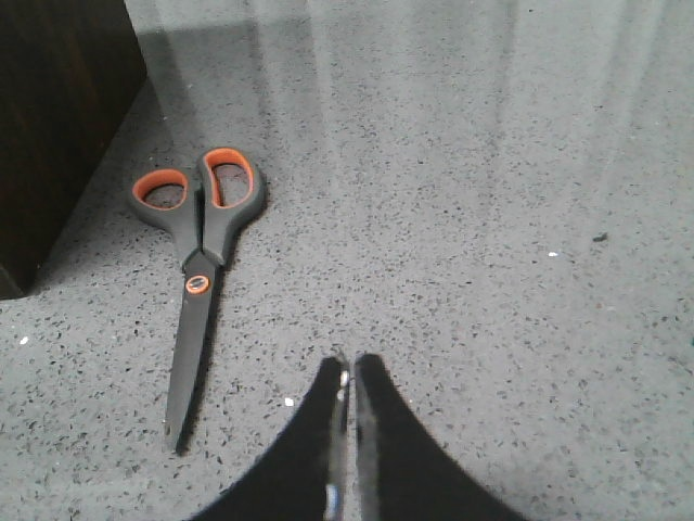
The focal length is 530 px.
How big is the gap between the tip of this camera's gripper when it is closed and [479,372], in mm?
115

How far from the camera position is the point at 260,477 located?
0.070 metres

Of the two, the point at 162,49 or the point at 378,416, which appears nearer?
the point at 378,416

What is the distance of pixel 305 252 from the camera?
0.280 metres

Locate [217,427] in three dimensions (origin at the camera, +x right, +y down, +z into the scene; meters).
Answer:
(-0.052, 0.069, 0.208)

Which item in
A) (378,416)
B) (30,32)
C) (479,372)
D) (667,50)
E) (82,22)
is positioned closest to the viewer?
(378,416)

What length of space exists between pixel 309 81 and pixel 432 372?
0.288 metres

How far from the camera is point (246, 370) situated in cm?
22.7

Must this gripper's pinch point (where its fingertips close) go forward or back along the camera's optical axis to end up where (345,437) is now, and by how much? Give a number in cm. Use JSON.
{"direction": "back", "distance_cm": 3.1}

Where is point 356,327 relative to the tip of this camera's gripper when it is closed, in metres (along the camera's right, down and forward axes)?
(0.002, 0.004, 0.123)

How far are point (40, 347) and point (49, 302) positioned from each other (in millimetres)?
29

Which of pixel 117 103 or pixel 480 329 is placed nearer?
pixel 480 329

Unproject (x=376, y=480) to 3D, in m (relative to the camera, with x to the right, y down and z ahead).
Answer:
(0.003, 0.030, 0.070)

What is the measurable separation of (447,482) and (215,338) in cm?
18.8

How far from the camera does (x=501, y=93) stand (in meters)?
0.391

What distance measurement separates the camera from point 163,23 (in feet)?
1.807

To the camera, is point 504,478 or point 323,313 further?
point 323,313

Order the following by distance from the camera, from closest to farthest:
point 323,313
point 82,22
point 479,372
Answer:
point 479,372
point 323,313
point 82,22

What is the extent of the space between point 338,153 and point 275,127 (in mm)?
59

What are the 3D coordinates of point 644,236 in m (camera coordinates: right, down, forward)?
(0.148, -0.007, 0.270)

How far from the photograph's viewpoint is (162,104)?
16.30 inches

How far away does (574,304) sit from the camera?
241 mm

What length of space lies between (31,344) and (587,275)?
26.0cm

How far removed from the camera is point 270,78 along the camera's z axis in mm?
437

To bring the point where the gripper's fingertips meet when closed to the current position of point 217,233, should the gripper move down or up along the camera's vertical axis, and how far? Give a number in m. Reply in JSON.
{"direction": "up", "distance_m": 0.040}

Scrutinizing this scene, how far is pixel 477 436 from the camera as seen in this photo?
0.650 ft

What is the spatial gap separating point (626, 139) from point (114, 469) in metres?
0.330
